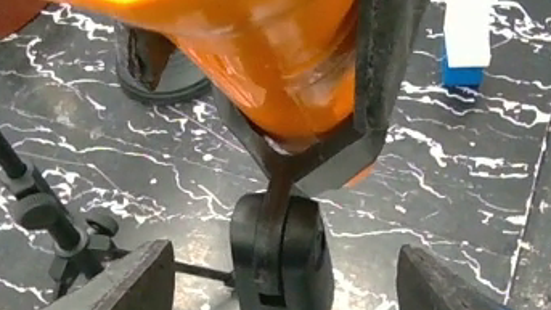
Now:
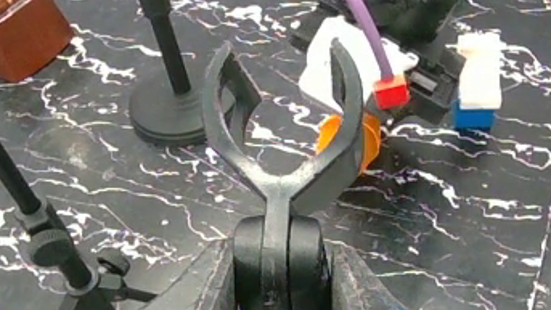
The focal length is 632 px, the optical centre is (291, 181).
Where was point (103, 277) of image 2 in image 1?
[92, 238]
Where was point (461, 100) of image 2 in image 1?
[450, 57]
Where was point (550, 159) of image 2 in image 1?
[537, 117]
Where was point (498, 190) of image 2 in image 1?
[485, 148]
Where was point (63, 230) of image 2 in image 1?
[49, 193]
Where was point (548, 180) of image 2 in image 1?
[535, 138]
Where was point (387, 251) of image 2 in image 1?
[374, 209]
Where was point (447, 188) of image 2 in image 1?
[434, 147]
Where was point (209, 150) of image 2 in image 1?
[198, 108]
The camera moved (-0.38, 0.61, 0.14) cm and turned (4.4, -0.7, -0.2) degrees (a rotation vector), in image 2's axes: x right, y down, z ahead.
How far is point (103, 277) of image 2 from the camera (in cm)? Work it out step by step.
In image 1: (92, 238)
Lens distortion: small
Corrected for the turn = (92, 238) rotated by (-4.4, 0.7, 0.2) degrees = (98, 286)
Shift in y = 286 − 277 = 9 px, too small to triangulate
Depth by eye ≈ 39.2 cm
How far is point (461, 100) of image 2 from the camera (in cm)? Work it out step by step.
In image 1: (450, 57)
Lens distortion: small
Corrected for the turn = (450, 57) rotated by (-4.4, 0.7, 0.2) degrees = (457, 107)
Shift in y = 107 − 100 = 7 px, too small to triangulate
Depth by eye ≈ 51.4 cm
